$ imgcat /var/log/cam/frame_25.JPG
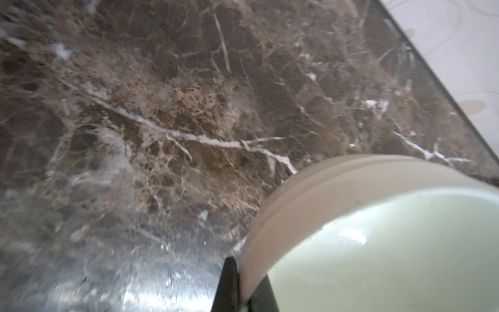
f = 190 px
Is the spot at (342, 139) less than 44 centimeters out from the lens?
yes
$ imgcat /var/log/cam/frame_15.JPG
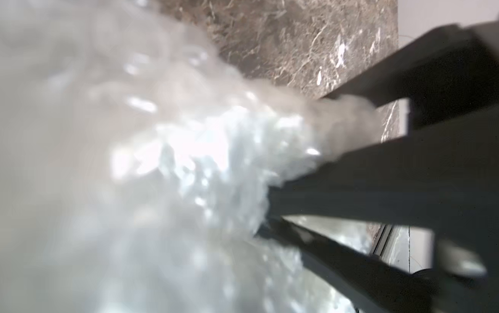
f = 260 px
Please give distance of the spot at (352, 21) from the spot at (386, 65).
19.6 centimeters
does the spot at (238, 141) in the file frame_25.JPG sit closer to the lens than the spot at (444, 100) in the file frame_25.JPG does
yes
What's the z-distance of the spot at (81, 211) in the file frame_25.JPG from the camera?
12.2 centimeters
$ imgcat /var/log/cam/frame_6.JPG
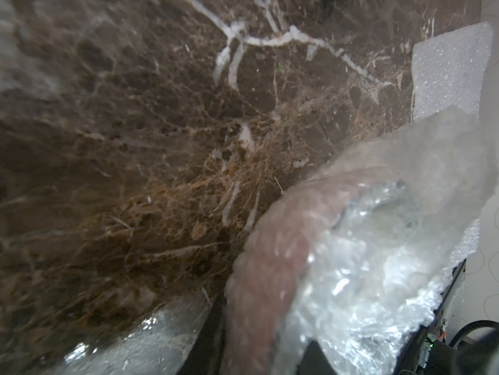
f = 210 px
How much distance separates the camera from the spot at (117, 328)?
9.1 centimeters
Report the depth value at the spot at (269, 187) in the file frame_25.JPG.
18.6 centimeters
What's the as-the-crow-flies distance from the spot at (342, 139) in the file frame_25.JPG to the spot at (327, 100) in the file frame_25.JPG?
4.8 centimeters
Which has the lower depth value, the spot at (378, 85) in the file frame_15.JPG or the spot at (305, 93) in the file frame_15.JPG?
the spot at (378, 85) in the file frame_15.JPG
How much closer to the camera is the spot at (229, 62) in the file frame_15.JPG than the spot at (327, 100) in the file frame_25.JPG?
7.4 centimeters
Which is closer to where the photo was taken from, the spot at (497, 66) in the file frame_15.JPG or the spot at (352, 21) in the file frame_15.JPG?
the spot at (497, 66) in the file frame_15.JPG
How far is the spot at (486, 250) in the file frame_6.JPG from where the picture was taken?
48.1 centimeters
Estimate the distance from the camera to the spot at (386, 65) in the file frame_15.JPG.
9.0 centimeters
